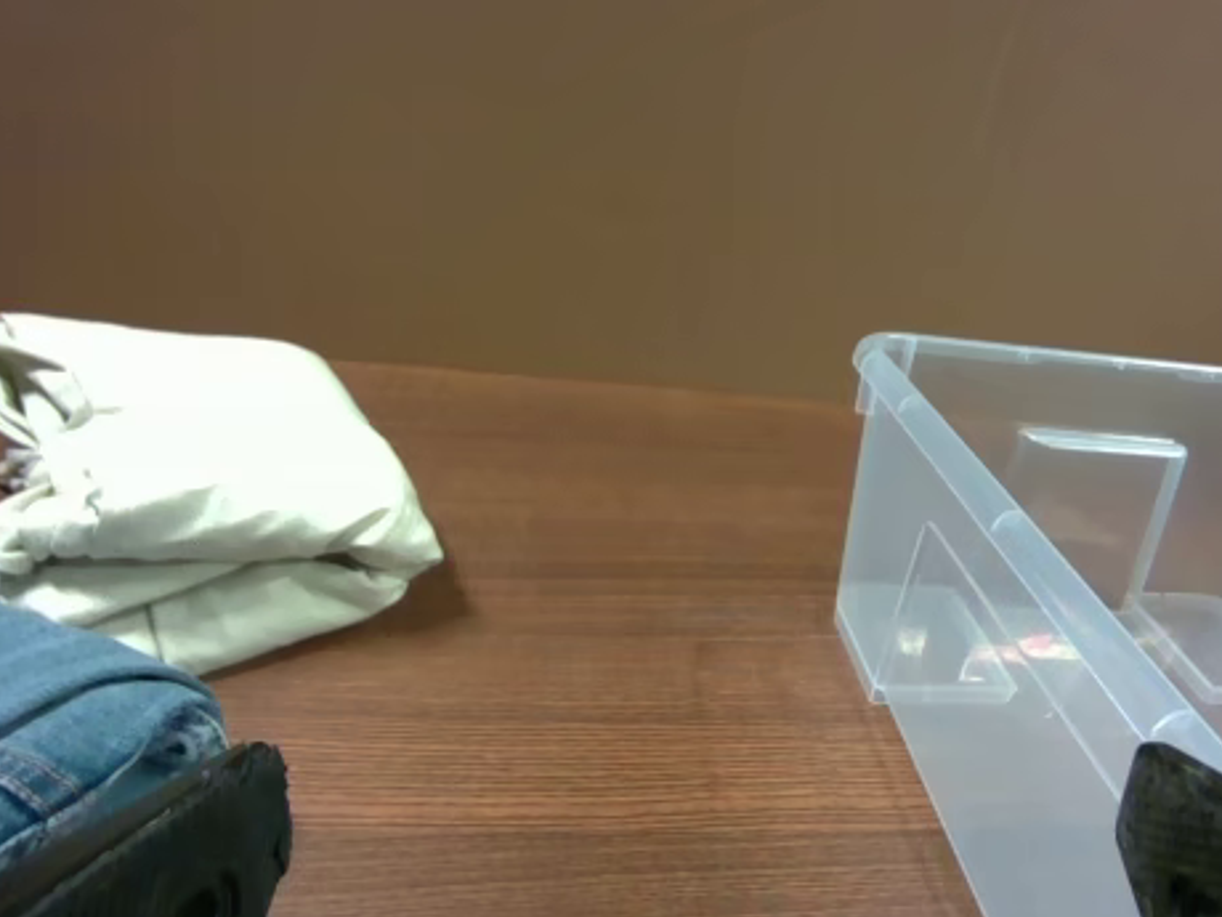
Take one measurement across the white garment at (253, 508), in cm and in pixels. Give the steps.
True size: about 18.7 cm
Opposite edges: (6, 481), (431, 528)
Apparent size = sqrt((431 - 6)^2 + (528 - 481)^2) = 428 px
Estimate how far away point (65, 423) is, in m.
0.359
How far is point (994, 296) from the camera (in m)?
0.630
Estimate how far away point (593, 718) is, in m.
0.339
